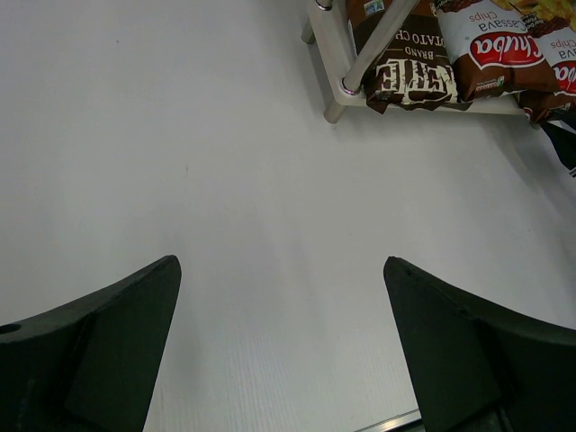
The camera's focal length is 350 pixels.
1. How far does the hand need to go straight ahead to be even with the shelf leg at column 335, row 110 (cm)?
36.2 cm
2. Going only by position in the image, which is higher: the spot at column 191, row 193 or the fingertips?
the spot at column 191, row 193
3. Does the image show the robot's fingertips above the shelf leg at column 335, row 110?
no
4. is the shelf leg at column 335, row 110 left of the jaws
no
